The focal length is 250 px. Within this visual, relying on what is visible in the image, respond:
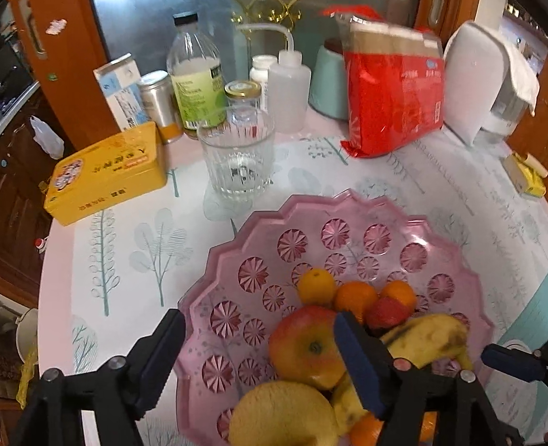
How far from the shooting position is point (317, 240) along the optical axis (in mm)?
223

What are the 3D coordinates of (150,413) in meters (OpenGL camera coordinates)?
(-0.113, -0.174, -0.158)

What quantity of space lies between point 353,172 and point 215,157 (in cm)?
19.2

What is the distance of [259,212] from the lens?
0.200 meters

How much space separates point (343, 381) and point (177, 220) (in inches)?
9.40

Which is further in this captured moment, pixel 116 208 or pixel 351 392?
pixel 116 208

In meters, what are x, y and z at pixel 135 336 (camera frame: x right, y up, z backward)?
(-0.136, -0.110, -0.200)

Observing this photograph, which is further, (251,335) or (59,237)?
(59,237)

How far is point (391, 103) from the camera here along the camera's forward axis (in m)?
0.287

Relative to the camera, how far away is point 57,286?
21.9cm

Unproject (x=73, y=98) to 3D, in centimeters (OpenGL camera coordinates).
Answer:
(-33.7, 23.0, -28.4)

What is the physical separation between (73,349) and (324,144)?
433 millimetres

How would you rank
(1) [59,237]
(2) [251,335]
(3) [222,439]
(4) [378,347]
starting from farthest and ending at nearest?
1. (1) [59,237]
2. (2) [251,335]
3. (3) [222,439]
4. (4) [378,347]

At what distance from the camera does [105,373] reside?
0.186 ft

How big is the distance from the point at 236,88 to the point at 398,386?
1.281 feet

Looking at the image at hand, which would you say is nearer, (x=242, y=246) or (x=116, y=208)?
(x=242, y=246)

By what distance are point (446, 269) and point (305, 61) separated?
1.338 feet

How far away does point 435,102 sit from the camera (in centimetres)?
34.9

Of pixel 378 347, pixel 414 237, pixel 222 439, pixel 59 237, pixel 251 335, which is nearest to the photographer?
pixel 378 347

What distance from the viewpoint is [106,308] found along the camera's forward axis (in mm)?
212

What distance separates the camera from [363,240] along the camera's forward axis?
0.227m

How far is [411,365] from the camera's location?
0.222ft

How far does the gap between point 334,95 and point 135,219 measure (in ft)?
1.164
